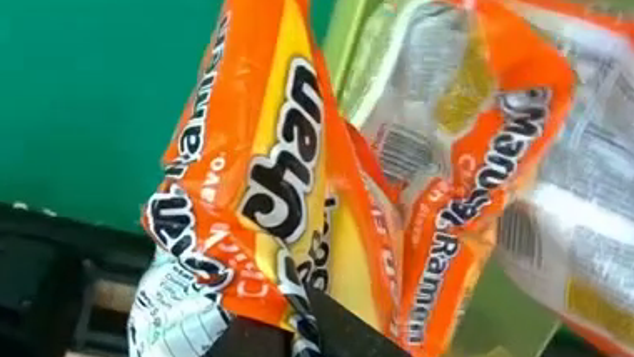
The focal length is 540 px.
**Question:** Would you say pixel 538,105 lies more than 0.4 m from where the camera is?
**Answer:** no

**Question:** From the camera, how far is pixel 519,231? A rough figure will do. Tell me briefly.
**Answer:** Estimated at 0.19 m.

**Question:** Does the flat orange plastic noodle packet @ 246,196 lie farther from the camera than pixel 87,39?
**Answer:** no

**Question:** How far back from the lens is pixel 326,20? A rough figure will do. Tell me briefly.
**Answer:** 0.24 m or so.

